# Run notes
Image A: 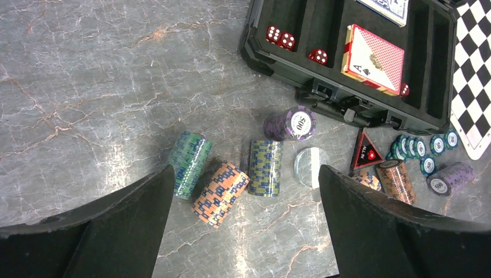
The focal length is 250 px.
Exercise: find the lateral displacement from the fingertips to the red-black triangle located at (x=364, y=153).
Right 182 millimetres.

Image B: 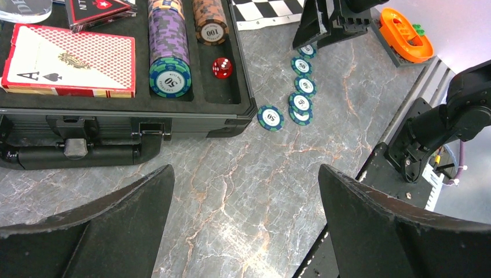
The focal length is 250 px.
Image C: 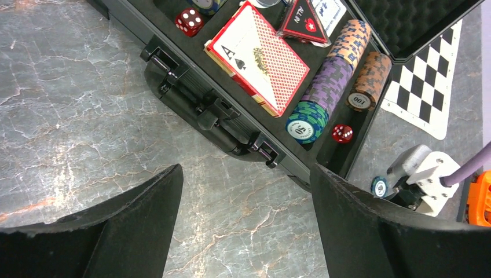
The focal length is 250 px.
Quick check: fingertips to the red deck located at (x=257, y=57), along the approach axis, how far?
120 millimetres.

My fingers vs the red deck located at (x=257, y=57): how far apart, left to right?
Right 10 millimetres.

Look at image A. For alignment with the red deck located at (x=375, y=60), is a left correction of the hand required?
No.

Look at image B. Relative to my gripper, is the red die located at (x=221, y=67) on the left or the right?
Left.

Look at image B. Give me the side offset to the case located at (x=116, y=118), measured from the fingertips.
Left 112 millimetres.

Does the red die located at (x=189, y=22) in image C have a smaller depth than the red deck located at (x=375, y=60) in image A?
Yes.

